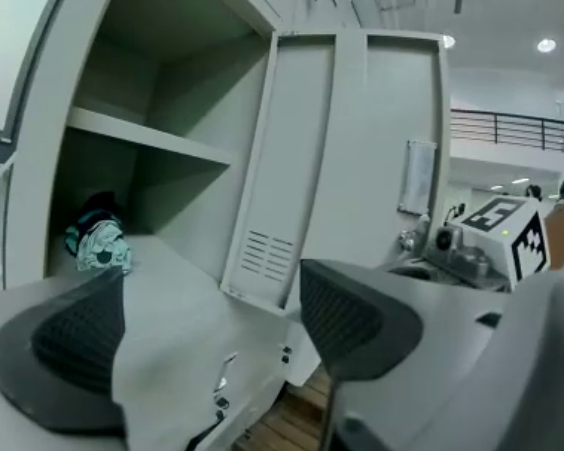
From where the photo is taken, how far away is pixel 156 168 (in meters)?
0.45

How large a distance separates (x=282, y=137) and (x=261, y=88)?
0.09 meters

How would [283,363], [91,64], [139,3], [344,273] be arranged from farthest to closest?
[283,363]
[91,64]
[139,3]
[344,273]

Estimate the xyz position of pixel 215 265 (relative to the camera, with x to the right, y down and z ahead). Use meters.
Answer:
(-0.109, 0.071, 0.377)

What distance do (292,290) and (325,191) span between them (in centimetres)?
14.1

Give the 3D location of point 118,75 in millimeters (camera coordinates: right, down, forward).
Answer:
(-386, -358, 362)

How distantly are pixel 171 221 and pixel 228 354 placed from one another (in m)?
0.30

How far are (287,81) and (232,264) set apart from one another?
0.965ft

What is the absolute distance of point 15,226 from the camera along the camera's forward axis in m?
0.09

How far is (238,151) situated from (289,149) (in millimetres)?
86

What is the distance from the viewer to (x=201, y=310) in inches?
12.61

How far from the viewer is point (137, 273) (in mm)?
302

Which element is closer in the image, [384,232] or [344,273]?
[344,273]

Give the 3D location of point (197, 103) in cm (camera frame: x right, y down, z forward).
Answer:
(-16.3, -24.5, 38.4)

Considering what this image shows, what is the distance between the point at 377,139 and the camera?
285 millimetres

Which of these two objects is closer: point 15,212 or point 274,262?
point 15,212

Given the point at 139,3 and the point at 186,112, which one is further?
the point at 186,112

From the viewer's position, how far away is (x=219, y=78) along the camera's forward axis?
0.35 meters

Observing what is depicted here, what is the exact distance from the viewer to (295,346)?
0.72 metres

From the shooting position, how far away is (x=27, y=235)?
0.10 meters

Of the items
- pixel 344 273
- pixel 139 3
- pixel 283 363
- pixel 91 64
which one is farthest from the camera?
pixel 283 363

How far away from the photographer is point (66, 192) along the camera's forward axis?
0.37 m

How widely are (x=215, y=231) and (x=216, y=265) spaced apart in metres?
0.06
